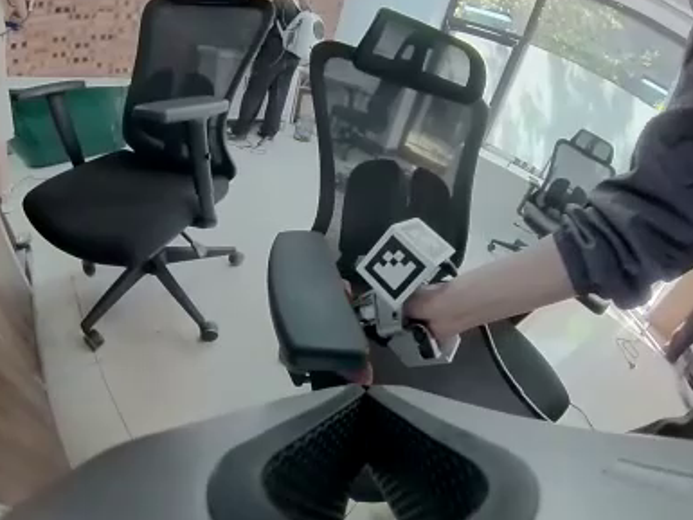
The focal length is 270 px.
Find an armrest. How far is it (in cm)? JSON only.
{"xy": [312, 304], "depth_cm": 25.9}
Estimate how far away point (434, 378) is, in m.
0.457
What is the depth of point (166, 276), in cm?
81.0
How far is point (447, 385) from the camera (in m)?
0.450
